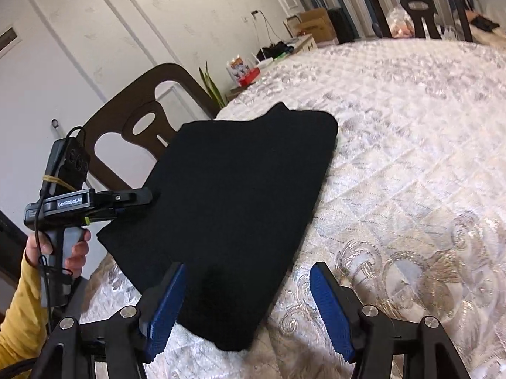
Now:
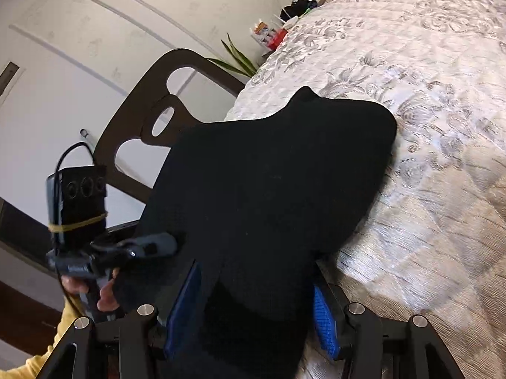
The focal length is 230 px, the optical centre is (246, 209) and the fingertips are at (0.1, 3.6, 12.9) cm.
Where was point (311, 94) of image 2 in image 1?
[284, 107]
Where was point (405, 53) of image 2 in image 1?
[356, 93]
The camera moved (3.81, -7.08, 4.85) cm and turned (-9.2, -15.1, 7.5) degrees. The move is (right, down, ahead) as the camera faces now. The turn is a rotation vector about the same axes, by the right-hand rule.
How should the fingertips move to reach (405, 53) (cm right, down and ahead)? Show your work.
Match in image 1: (356, 93)
Lens distortion: too large to triangulate
Depth by eye ≈ 11.8 cm
Right of the camera ≈ 12.9 cm
Down from the camera ≈ -12.7 cm
Offset = (right, down, depth) - fingertips = (12.9, -12.7, 11.8) - (0.1, 3.6, 12.9) = (12.8, -16.3, -1.1) cm
Would the fingertips close on that exact spot? no
